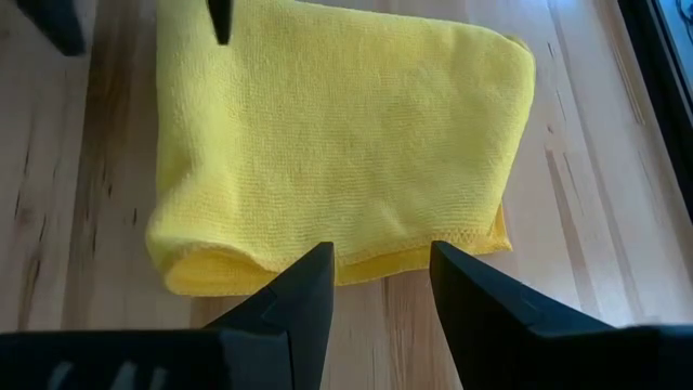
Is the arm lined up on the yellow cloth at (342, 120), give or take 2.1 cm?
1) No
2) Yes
1) No

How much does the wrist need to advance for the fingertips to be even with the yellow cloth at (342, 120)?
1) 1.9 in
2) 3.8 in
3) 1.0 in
2) 3.8 in

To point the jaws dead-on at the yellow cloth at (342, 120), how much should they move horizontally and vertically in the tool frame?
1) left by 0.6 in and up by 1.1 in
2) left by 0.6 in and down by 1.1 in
1) left by 0.6 in and up by 1.1 in

